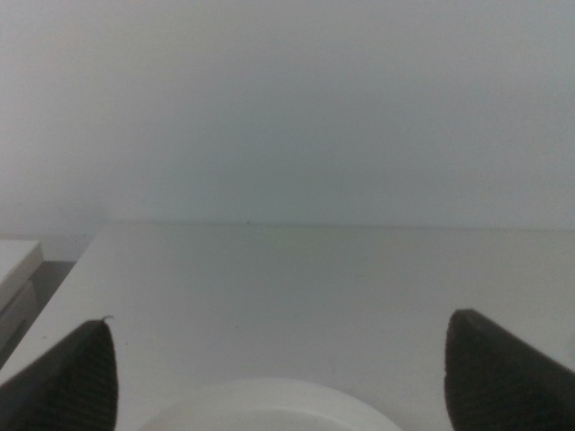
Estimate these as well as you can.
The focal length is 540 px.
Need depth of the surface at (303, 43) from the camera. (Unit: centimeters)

around 56.6 cm

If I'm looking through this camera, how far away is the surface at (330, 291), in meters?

around 0.517 m

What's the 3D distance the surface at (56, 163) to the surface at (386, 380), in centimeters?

around 43.7 cm

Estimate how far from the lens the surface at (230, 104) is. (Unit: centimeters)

around 59.0 cm

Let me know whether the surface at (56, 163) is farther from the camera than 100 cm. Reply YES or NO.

NO

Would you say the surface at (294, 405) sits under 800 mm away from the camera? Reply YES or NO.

YES

